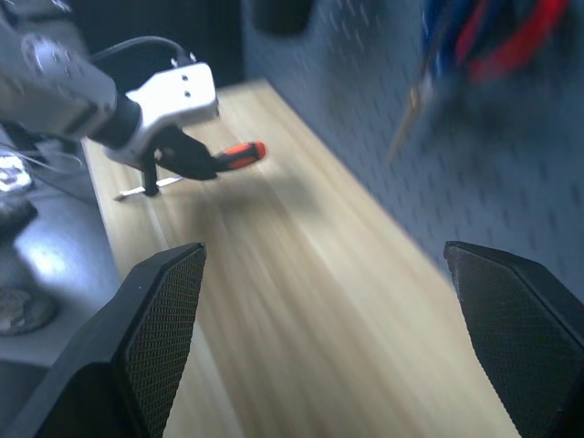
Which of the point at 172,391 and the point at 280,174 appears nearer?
the point at 172,391

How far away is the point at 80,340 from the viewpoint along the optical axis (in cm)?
6.1

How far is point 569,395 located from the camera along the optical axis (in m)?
0.062

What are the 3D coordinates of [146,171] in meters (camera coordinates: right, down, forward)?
(-0.132, -0.045, 0.337)

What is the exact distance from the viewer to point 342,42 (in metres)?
0.384

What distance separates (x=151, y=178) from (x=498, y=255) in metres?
0.321

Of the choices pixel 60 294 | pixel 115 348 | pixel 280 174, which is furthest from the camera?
pixel 60 294

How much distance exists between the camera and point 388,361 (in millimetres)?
309

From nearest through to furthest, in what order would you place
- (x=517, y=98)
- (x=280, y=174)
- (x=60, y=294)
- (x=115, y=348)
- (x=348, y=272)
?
(x=115, y=348) < (x=517, y=98) < (x=348, y=272) < (x=280, y=174) < (x=60, y=294)

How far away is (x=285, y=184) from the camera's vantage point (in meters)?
0.439

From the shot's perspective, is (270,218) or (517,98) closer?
(517,98)

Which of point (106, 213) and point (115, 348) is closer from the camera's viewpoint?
point (115, 348)

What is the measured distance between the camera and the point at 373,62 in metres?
0.350

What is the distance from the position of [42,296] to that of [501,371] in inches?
47.12

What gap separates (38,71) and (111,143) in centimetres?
7.5

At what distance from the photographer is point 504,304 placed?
7.7 cm

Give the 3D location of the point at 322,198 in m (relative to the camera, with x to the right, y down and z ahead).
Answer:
(0.041, -0.024, 0.428)

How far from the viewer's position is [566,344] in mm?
62

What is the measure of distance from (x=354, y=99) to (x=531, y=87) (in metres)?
0.200

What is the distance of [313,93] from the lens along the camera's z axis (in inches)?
18.86

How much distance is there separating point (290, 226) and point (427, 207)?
143 millimetres

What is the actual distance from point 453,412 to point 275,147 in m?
0.355

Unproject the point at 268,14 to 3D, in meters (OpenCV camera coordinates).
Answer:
(-0.017, -0.187, 0.328)
